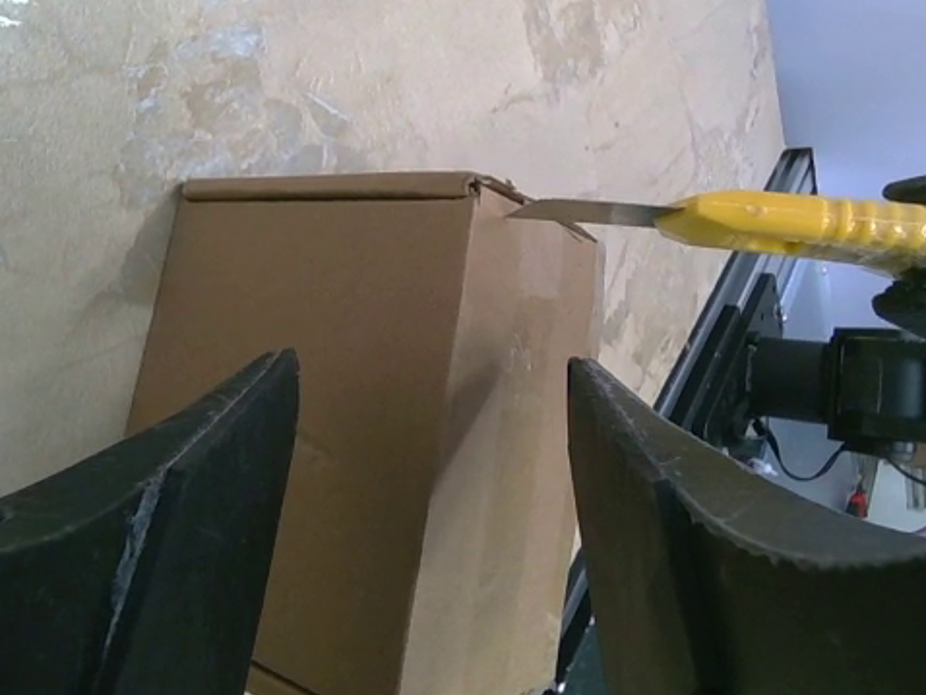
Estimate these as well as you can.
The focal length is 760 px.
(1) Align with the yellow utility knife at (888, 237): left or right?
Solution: right
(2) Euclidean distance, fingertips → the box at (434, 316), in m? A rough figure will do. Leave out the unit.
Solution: 0.01
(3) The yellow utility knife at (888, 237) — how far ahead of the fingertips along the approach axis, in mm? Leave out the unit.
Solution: 6
